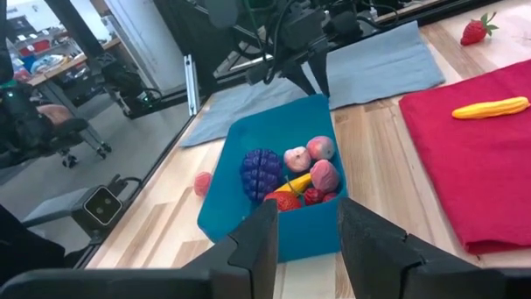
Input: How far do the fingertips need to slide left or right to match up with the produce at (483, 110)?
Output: Right 20.1 cm
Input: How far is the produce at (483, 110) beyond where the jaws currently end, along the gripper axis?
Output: Around 19.9 cm
